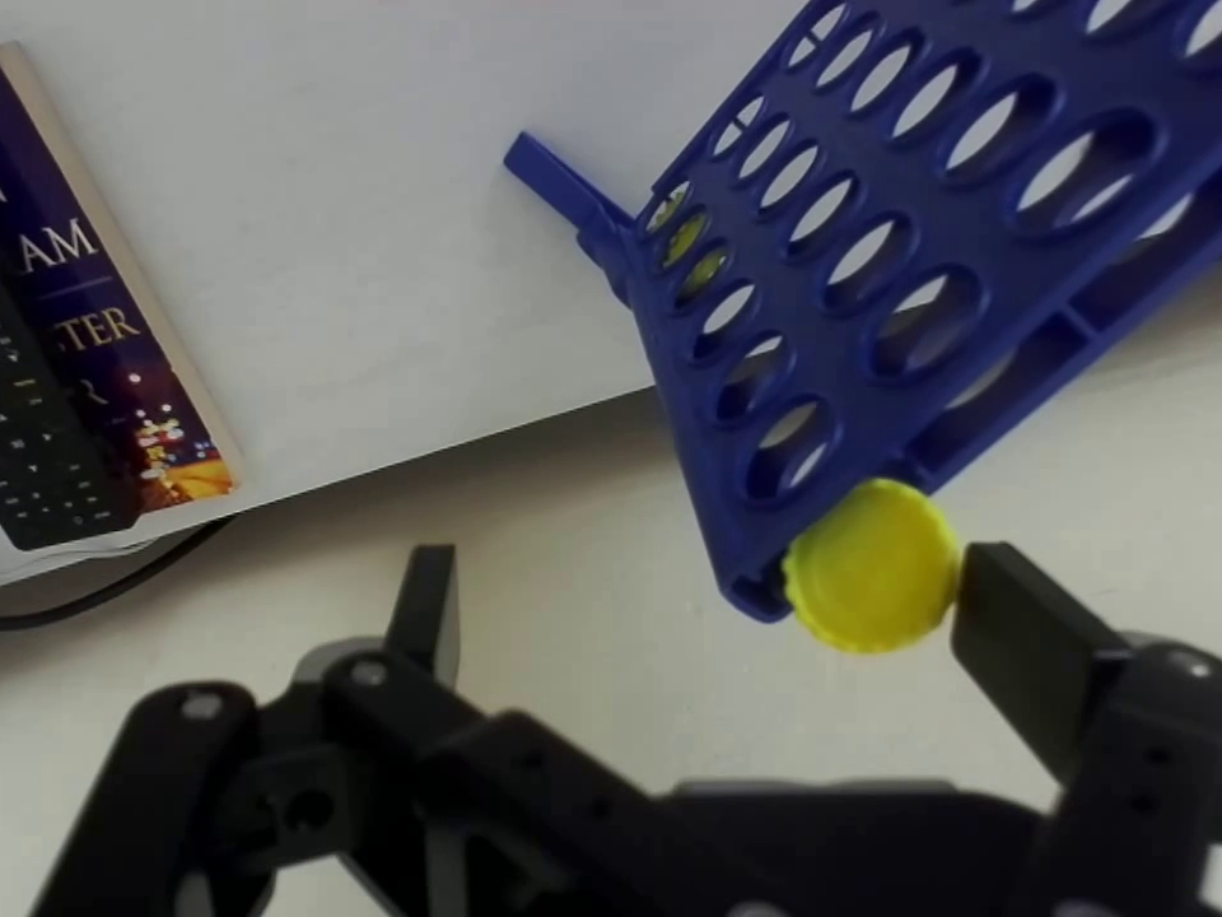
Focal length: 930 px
Looking at this photo directly, which side of the picture is the yellow disc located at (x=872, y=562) on, left or right?
A. left B. right
=> B.
Would the yellow disc mostly fit inside a crop of the image's right half?
A. yes B. no
=> A.
